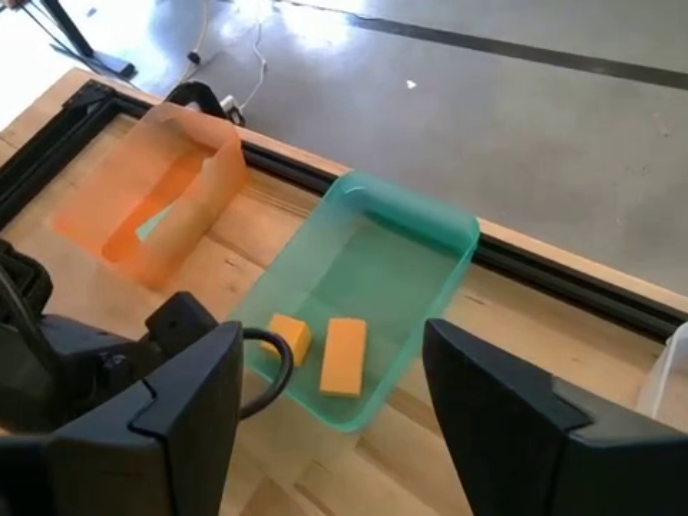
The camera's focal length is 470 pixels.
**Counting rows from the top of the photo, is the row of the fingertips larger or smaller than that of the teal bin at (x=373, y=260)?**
The row number is larger for the fingertips.

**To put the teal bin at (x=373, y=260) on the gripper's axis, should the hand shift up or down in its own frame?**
Go down.

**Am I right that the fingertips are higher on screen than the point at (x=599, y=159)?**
No.

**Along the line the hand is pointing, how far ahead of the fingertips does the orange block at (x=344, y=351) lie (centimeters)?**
Looks like 23 cm.

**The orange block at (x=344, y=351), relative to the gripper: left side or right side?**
It's right for the orange block at (x=344, y=351).

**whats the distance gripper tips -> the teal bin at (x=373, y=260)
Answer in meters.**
Something like 0.32 m.

